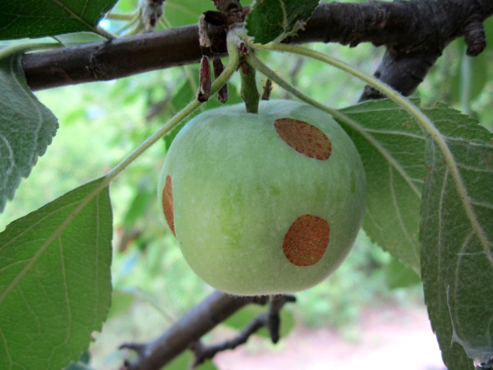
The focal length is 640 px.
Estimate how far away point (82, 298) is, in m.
0.178
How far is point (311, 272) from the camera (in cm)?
15.3
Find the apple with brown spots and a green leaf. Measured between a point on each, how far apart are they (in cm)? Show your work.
Apple with brown spots: at (263, 196), depth ≈ 14.2 cm
Green leaf: at (390, 175), depth ≈ 17.8 cm
Difference across the image ≈ 3.7 cm
Depth difference = 17.8 − 14.2 = 3.6 cm
Total distance = √(difference across the image² + depth difference²) = √(3.7² + 3.6²) = 5.2 cm
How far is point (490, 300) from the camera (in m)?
0.142
